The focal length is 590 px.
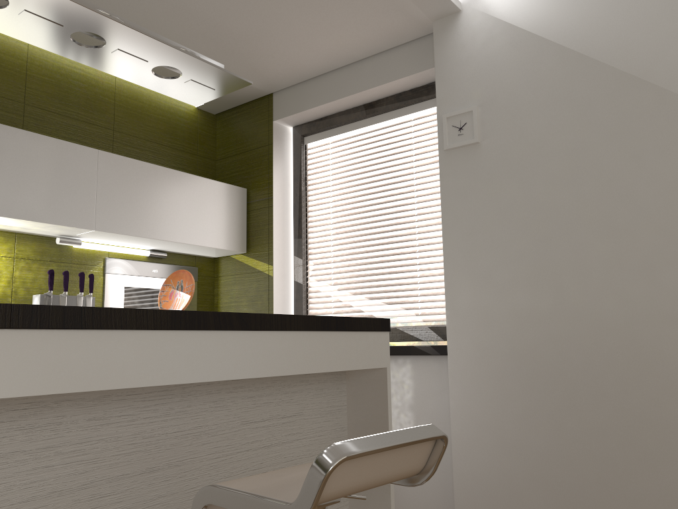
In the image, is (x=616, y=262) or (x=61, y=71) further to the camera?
(x=61, y=71)

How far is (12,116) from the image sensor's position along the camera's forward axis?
10.1 ft

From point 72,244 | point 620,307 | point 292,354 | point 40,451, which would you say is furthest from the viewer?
point 72,244

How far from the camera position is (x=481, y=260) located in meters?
2.73

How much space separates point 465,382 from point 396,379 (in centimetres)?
46

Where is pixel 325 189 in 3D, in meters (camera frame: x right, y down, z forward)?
(-0.29, -1.39, 12.53)

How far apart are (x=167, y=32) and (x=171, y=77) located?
45.1 inches

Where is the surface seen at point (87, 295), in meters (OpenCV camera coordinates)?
(-1.34, 0.22, 3.13)

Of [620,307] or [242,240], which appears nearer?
[620,307]

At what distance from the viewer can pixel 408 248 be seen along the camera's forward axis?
1275 centimetres

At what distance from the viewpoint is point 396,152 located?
11.3 ft

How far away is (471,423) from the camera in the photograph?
8.76 feet

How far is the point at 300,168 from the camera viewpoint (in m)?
3.86

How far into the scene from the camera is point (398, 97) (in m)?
3.44

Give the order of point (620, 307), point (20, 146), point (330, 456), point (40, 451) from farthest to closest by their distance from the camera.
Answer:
1. point (20, 146)
2. point (620, 307)
3. point (40, 451)
4. point (330, 456)

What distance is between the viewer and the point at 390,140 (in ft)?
42.8

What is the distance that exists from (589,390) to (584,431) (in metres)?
0.17

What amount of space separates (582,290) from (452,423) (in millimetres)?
849

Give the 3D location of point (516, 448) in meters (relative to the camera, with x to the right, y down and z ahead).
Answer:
(0.76, 0.84, 2.54)

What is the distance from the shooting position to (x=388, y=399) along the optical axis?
233cm

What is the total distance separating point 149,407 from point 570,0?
2393mm

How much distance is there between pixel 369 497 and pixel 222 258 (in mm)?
2120

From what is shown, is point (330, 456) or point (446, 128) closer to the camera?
point (330, 456)
